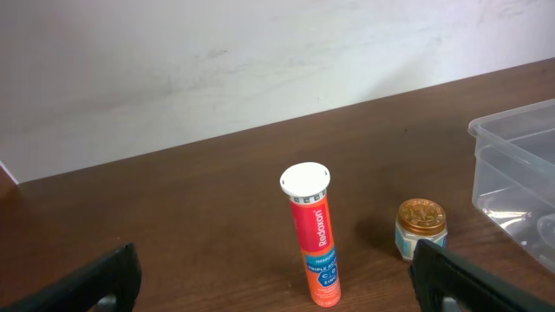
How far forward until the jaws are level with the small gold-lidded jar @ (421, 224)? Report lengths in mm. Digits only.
120
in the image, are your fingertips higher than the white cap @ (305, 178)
no
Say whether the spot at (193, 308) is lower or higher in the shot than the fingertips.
lower
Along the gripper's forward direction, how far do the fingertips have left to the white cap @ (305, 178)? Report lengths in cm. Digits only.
8.7
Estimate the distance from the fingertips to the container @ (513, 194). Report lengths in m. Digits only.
0.268
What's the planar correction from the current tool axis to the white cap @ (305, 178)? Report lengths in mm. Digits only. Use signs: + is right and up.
18, -21
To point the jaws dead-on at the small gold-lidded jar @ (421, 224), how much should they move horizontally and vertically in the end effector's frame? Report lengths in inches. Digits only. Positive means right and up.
4.8, -3.4
